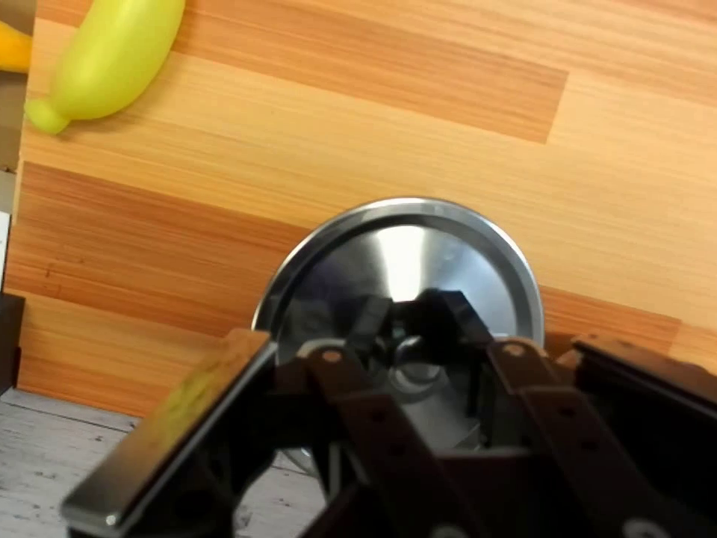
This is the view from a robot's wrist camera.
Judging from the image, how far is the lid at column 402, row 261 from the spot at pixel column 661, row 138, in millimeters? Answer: 153 millimeters
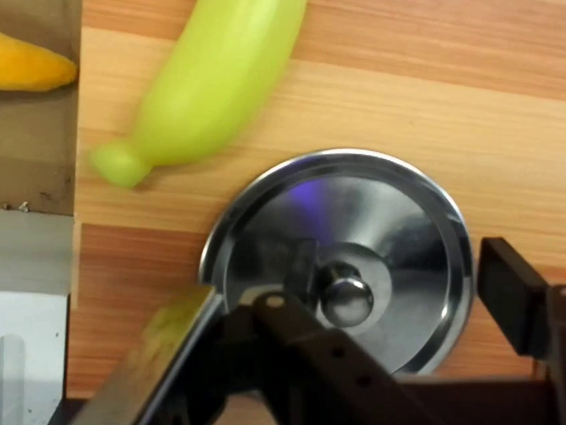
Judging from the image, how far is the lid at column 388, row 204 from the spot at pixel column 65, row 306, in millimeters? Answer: 119 millimeters
